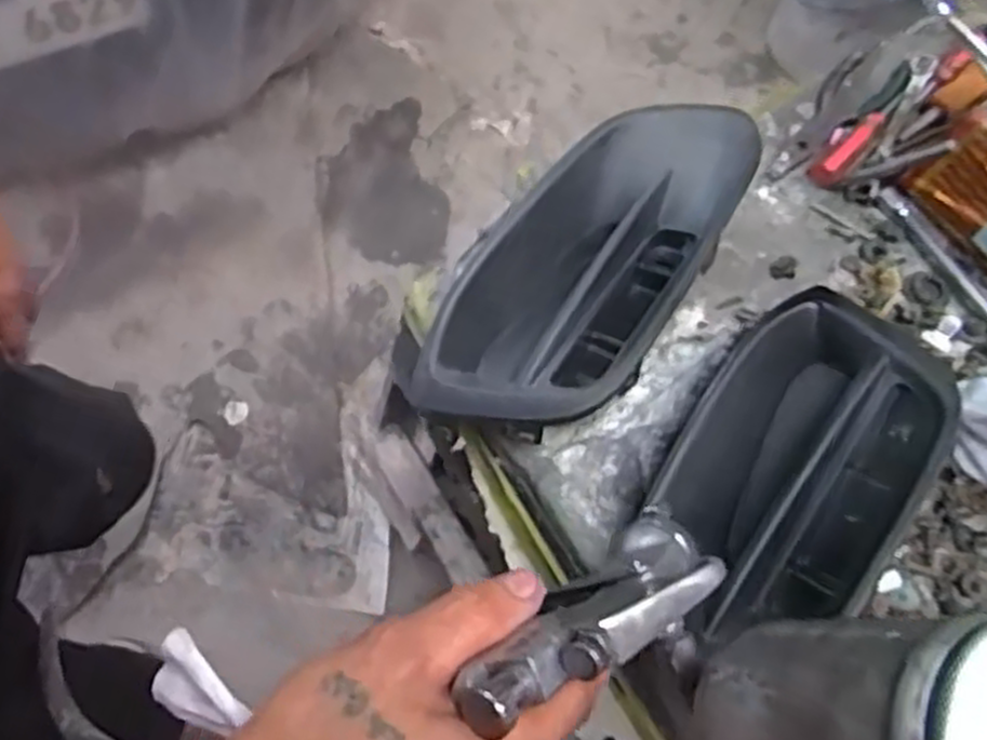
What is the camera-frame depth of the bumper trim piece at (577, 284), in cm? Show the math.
Opposite edges: (723, 106), (470, 421)
Real size across the view ≈ 28.6 cm
Apparent size = sqrt((723 - 470)^2 + (421 - 106)^2) = 404 px
Focal length ≈ 820 px
Distance from the camera = focal length * real size / apparent size = 820 * 28.6 / 404 = 58.0 cm
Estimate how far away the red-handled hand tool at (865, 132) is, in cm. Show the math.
Opposite edges: (911, 67), (813, 183)
Real size across the view ≈ 12.6 cm
Apparent size = sqrt((911 - 813)^2 + (183 - 67)^2) = 152 px
Distance from the camera = focal length * real size / apparent size = 820 * 12.6 / 152 = 68.0 cm
